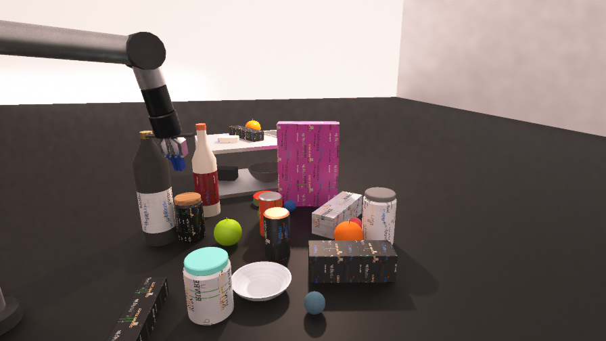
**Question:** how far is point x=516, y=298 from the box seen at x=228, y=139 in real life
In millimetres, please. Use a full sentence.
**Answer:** The distance of the box seen at x=228, y=139 from point x=516, y=298 is about 1036 mm.

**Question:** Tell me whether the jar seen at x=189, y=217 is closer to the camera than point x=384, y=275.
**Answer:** No

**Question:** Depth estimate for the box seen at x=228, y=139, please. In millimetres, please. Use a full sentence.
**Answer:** Seen from the camera, the box seen at x=228, y=139 lies at a depth of 1313 mm.

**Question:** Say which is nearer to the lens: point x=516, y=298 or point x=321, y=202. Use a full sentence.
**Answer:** Between point x=321, y=202 and point x=516, y=298, the nearer to the camera turns out to be point x=516, y=298.

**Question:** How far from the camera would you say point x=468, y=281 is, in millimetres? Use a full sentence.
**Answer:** The picture puts point x=468, y=281 at a depth of 767 mm.

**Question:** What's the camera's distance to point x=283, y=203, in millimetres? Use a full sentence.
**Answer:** The distance from the camera to point x=283, y=203 is 1184 mm.

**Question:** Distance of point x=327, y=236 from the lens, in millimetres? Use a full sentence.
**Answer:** Seen from the camera, point x=327, y=236 lies at a depth of 963 mm.

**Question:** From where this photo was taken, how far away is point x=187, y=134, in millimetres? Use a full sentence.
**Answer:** Point x=187, y=134 lies at roughly 754 mm from the camera.

